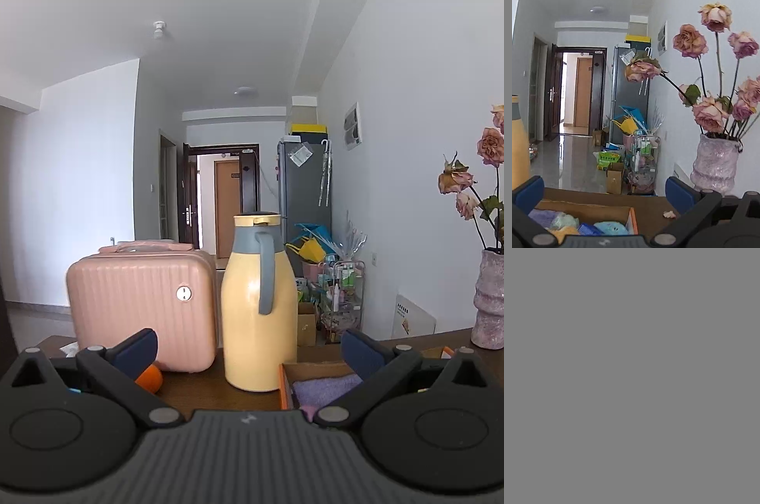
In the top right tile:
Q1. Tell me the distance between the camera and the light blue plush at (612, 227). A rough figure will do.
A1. Approximately 42 centimetres.

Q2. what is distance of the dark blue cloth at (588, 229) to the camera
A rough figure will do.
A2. The depth is 36 centimetres.

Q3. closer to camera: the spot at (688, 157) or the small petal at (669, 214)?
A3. The small petal at (669, 214) is the nearer one.

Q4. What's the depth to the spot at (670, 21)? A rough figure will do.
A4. Close to 190 centimetres.

